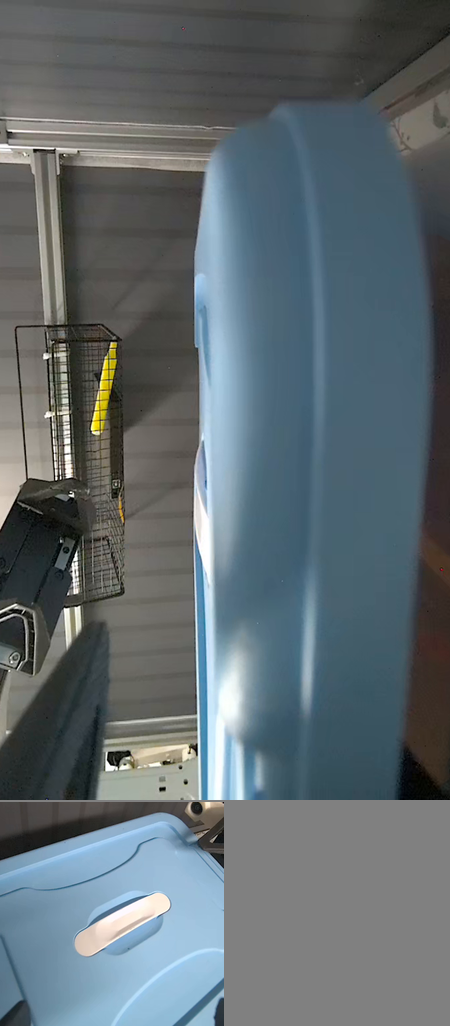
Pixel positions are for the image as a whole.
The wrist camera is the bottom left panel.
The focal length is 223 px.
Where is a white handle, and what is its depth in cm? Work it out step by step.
Pixel: (122, 923)
Endpoints: (114, 911), (127, 933)
Apparent size = √((127 - 114)² + (933 - 911)²) = 26 px
Physical size ≈ 2.6 cm
Distance from the camera = focal length × physical size / apparent size = 223 × 2.6 / 26 = 22.3 cm
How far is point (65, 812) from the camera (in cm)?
43.4
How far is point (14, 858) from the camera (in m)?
0.25
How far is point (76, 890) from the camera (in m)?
0.25
